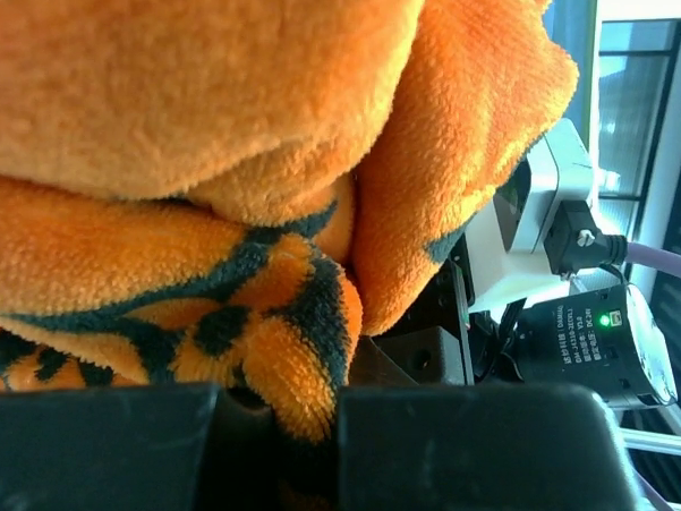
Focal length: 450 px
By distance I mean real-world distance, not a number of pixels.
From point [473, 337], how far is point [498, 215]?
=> 6.8 cm
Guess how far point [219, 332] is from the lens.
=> 6.8 cm
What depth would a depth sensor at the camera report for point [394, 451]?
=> 3.2 cm
